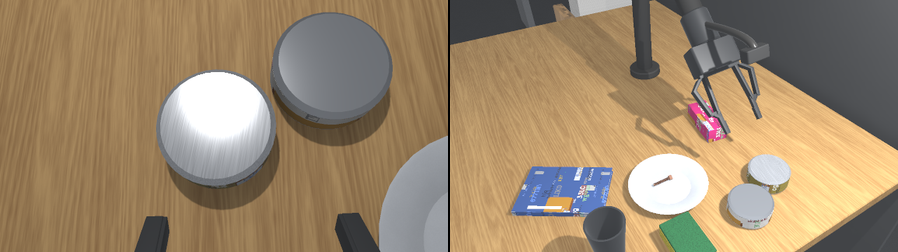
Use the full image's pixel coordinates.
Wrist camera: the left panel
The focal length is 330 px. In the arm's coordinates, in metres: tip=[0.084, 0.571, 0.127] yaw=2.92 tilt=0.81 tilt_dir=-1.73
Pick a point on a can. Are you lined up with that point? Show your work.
Can: pixel (216, 129)
Going straight down, the gripper lands at: (250, 220)
Offset right in the image ~ -0.022 m
Offset up in the image ~ 0.061 m
Image right, in the arm's axes = (cos(yaw), sin(yaw)) = (cos(2.92), sin(2.92)) = (-0.976, 0.220)
Image up, in the arm's axes = (-sin(yaw), cos(yaw)) = (-0.220, -0.976)
Move = offset right * image right + offset up * image up = -0.022 * (-0.976, 0.220) + 0.061 * (-0.220, -0.976) = (0.008, -0.064) m
Goal = tip + move = (0.084, 0.571) + (0.008, -0.064) = (0.092, 0.507) m
Length of the move = sqrt(0.008**2 + (-0.064)**2) = 0.064 m
Lined up (within 0.02 m)? 0.064 >= 0.02, so no
